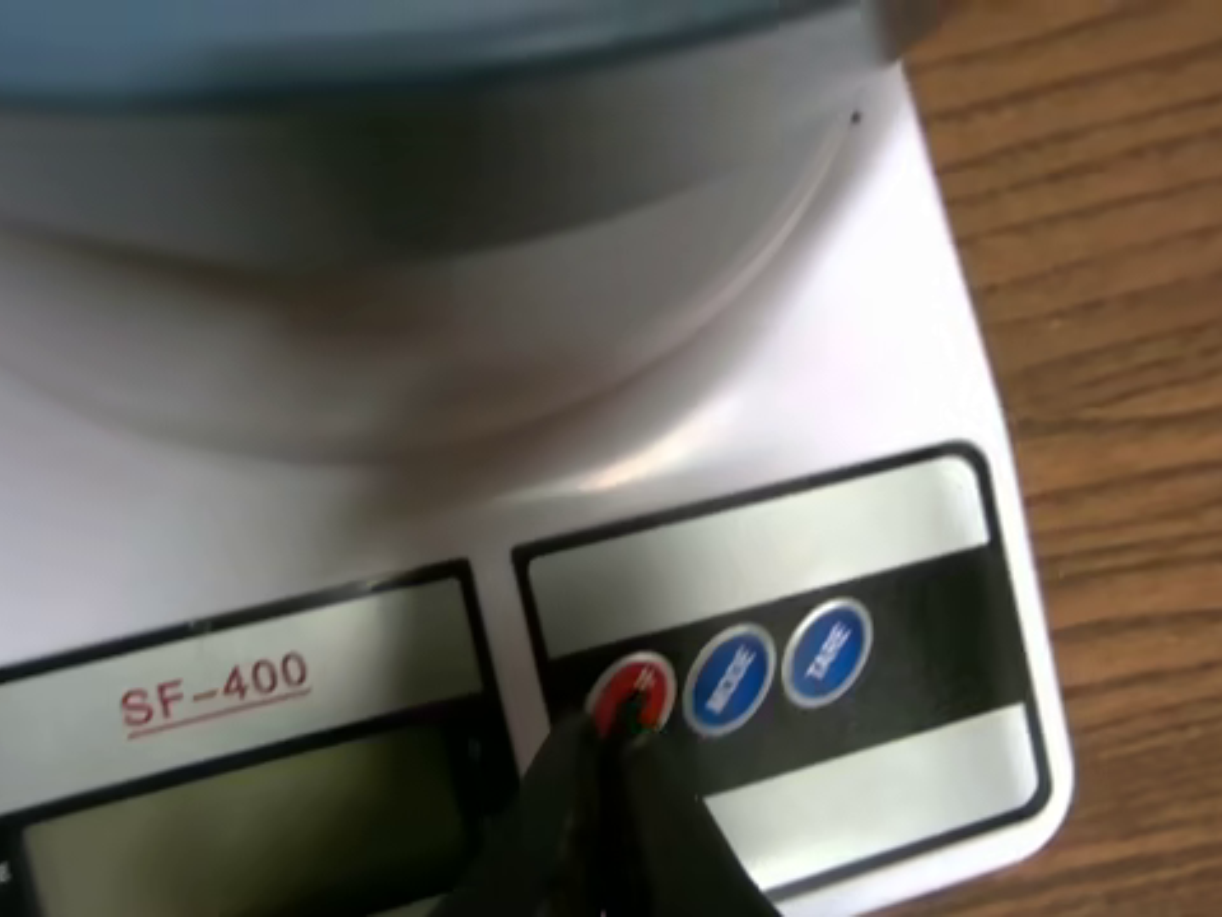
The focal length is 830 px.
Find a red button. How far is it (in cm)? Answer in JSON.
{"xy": [642, 673], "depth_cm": 11.0}
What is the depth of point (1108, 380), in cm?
14.5
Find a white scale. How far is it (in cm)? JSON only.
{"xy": [222, 658], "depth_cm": 10.2}
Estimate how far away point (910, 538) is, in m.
0.116
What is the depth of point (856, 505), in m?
0.115
